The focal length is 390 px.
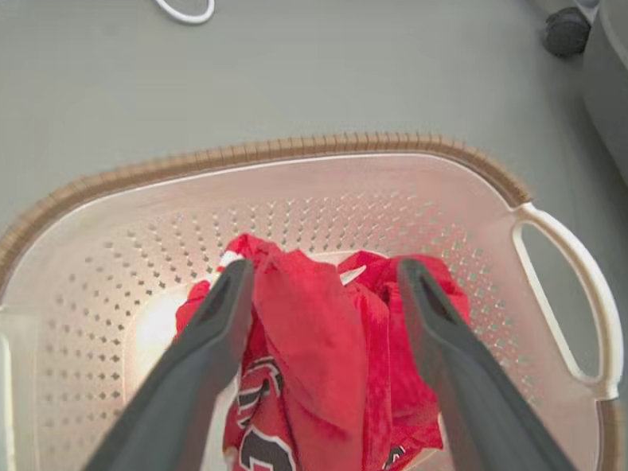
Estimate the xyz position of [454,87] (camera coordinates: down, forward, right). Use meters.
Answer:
(-0.179, 0.463, 0.169)

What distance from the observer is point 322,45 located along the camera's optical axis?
0.459m

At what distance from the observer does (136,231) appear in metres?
0.231

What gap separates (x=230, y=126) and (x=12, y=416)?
297 millimetres

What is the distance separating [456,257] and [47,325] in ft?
0.835

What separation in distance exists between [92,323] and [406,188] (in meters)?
0.224

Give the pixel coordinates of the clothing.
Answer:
(316, 341)

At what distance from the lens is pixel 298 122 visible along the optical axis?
0.413m

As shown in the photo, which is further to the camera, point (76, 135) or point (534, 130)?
point (534, 130)

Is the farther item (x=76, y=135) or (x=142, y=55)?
(x=142, y=55)

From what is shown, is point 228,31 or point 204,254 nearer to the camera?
point 204,254

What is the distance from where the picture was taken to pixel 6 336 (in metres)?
0.189

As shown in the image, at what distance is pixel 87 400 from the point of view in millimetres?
249

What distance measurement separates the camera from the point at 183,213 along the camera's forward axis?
23.4 cm

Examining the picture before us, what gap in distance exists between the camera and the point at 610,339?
0.570 ft

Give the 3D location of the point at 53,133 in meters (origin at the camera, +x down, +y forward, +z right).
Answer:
(-0.096, 0.373, -0.242)

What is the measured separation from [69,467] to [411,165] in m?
0.262

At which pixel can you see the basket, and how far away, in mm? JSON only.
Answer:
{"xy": [228, 157], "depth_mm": 208}

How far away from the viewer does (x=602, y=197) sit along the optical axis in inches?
16.88
